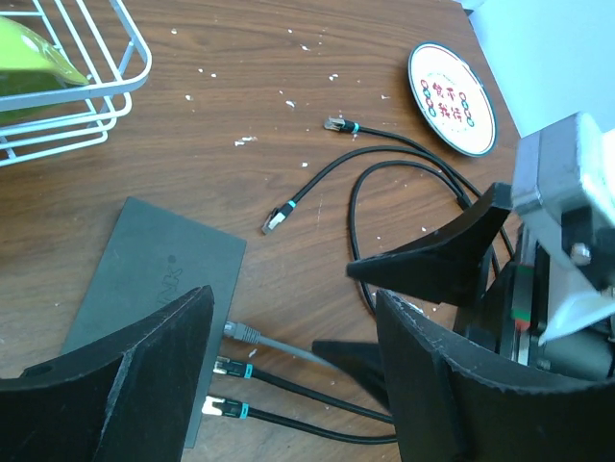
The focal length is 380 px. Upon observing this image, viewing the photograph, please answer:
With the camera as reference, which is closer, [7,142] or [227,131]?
[7,142]

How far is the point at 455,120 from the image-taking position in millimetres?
593

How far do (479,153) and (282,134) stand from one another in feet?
1.093

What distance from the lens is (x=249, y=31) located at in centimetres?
42.7

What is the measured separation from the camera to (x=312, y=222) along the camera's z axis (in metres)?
0.393

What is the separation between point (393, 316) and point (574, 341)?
9.9 centimetres

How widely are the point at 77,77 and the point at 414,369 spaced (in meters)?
0.205

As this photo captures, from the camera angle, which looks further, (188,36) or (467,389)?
(188,36)

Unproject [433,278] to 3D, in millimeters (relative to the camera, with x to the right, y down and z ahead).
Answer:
(77, 29, 240)

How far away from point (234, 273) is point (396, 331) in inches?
8.34

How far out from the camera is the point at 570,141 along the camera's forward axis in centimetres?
12.3

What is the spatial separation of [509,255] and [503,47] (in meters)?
0.475

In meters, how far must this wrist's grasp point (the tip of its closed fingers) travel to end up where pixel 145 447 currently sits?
0.073

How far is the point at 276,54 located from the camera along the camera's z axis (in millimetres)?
438

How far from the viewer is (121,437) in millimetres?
76

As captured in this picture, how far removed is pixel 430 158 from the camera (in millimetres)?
529

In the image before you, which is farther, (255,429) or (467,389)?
(255,429)

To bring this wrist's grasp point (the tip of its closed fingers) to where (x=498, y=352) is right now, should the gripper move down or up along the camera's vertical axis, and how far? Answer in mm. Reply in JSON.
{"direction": "down", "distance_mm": 21}

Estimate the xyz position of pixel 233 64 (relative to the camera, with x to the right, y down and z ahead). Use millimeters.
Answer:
(-86, -183, 401)

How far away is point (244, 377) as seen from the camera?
31.0cm

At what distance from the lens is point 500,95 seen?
28.34 inches

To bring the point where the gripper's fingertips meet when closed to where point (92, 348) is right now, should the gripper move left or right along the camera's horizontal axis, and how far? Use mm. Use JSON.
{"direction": "left", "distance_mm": 43}

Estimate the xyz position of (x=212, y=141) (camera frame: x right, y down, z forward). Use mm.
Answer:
(-97, -89, 360)

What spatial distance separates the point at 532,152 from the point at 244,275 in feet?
0.840

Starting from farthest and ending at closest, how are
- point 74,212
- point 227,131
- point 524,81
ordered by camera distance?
point 524,81
point 227,131
point 74,212

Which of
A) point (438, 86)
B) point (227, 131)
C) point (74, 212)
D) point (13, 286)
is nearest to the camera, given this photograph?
point (13, 286)

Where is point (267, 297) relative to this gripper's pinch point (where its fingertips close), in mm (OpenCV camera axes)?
(-34, 34, 194)
